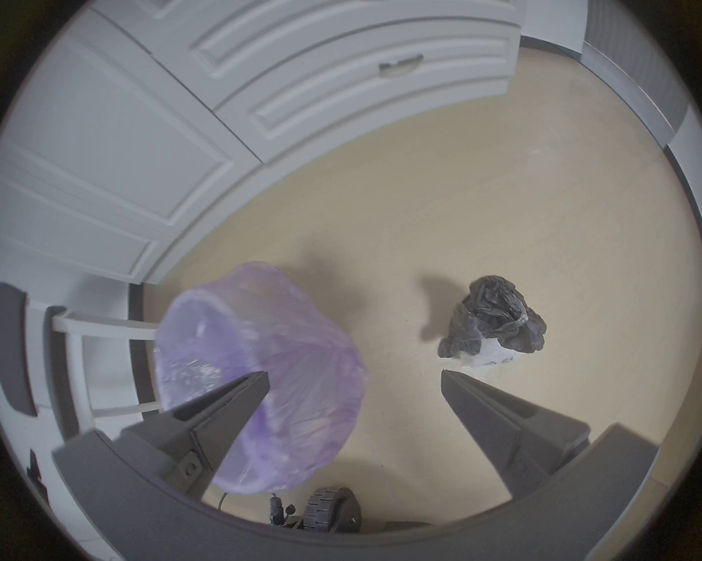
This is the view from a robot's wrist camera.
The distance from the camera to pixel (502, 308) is 17 cm.
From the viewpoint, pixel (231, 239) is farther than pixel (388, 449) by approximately 22 cm.
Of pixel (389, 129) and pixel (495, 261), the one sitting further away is pixel (389, 129).
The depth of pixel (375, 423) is 31 cm.
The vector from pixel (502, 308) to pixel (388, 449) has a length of 34 cm.
